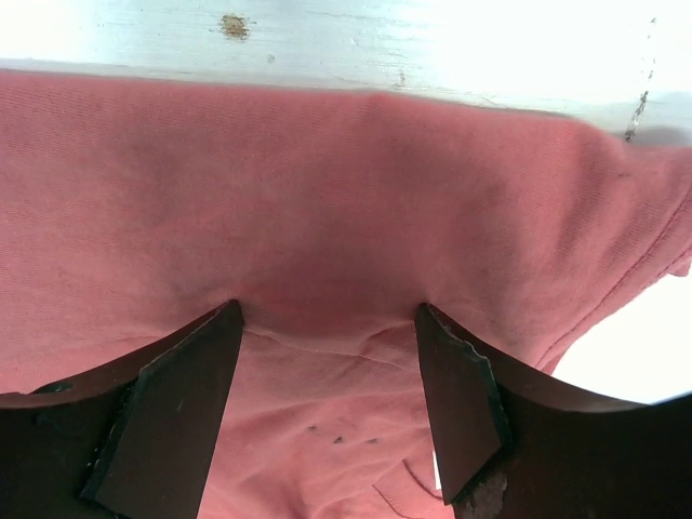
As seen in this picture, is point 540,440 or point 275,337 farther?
point 275,337

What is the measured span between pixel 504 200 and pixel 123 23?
0.364 ft

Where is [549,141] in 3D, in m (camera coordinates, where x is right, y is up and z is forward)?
(0.057, 0.035, 0.118)

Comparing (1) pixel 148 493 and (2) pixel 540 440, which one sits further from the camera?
(1) pixel 148 493

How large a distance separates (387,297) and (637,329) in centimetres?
10.0

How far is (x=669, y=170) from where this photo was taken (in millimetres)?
121

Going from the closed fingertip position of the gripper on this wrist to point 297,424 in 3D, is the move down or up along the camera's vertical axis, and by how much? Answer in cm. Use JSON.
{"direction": "down", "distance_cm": 4.9}

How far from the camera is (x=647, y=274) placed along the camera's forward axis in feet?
0.45

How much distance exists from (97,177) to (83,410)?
83 millimetres

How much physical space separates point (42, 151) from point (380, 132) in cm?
9.4

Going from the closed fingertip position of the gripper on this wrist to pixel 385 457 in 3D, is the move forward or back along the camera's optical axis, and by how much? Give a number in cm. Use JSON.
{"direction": "forward", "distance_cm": 4.2}

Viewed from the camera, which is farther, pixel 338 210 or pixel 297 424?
pixel 297 424

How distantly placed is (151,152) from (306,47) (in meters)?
0.05

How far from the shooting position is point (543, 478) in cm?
6.2

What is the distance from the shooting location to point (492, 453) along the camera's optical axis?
0.08m

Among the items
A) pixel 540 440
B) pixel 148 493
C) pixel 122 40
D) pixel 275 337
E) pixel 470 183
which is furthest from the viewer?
pixel 275 337

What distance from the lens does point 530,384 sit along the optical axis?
3.16 inches

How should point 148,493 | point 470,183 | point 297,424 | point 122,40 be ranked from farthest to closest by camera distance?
point 297,424 > point 470,183 > point 122,40 > point 148,493

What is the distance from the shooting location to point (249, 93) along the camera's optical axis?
110 mm

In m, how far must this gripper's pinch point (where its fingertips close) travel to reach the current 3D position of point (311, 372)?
0.03

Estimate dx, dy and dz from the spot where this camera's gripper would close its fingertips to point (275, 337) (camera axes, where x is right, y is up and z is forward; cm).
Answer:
(-1.9, -0.9, 0.1)

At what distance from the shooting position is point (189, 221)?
129 mm

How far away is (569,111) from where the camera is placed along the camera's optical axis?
0.12 m

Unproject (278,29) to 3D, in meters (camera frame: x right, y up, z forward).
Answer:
(-0.017, 0.058, 0.103)

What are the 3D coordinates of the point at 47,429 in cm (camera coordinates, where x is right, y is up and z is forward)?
(-3.8, -2.1, 5.3)

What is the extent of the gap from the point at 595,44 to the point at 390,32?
0.05 metres

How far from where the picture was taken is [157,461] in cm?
8.5
